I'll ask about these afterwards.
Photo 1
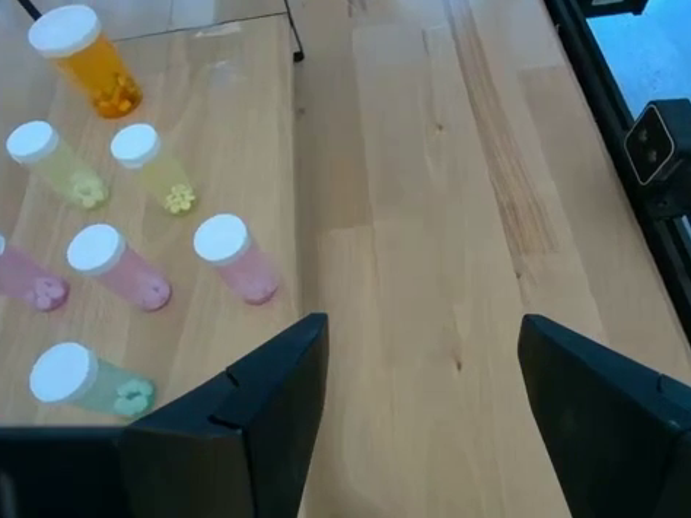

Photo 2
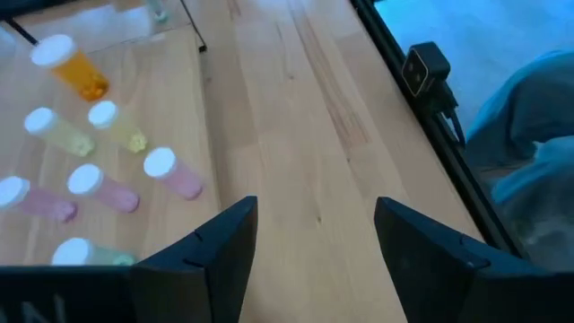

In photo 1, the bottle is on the left.
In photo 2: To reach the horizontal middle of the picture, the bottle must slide right.
